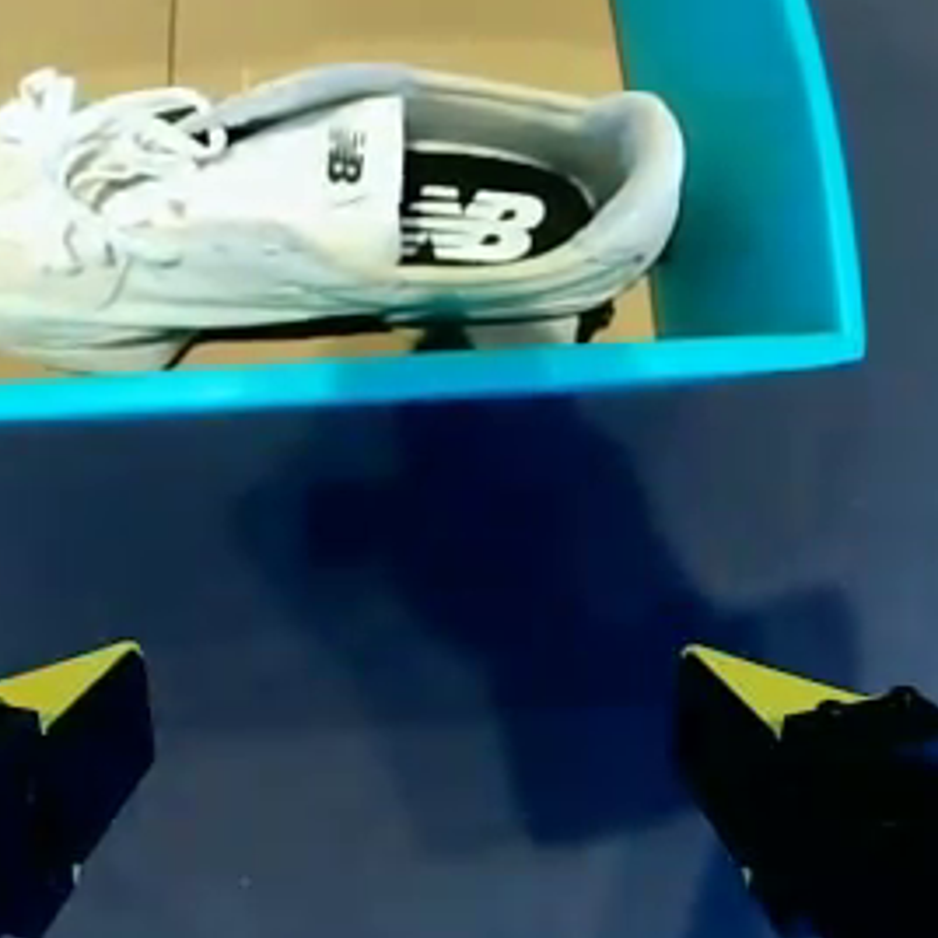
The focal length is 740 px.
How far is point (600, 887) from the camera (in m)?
0.306
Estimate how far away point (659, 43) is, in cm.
27.4
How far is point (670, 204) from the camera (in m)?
0.194
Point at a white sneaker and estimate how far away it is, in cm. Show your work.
Position in the image: (103, 232)
Edges: (287, 80), (293, 332)
Size in the image = √((293 − 287)² + (332 − 80)²) = 252 px
Actual size ≈ 7.7 cm
Depth = focal length × actual size / size in the image = 740 × 7.7 / 252 = 22.6 cm
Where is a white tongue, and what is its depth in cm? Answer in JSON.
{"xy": [320, 176], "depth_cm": 20.5}
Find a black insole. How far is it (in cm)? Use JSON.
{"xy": [477, 211], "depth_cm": 26.3}
